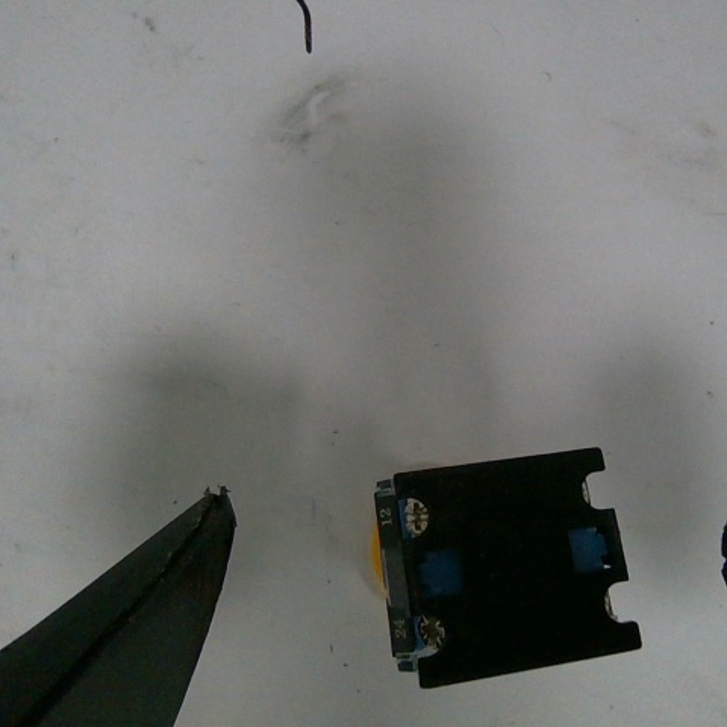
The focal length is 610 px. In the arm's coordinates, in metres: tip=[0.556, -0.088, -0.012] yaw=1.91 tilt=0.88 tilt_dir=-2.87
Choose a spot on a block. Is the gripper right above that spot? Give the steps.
Block: at (514, 565)
Spot straight below the gripper: (468, 498)
Offset right in the image ≈ 0.005 m
Offset up in the image ≈ -0.011 m
Image right, in the arm's axes = (cos(yaw), sin(yaw)) = (cos(1.91), sin(1.91)) = (-0.333, 0.943)
Image up, in the arm's axes = (-sin(yaw), cos(yaw)) = (-0.943, -0.333)
Move = offset right × image right + offset up × image up = 0.005 × (-0.333, 0.943) + (-0.011) × (-0.943, -0.333) = (0.009, 0.008) m
Target = tip + move = (0.556, -0.088) + (0.009, 0.008) = (0.565, -0.080) m
Distance to move = √(0.009² + 0.008²) = 0.012 m
Lined up (within 0.02 m)? 0.012 < 0.02, so yes
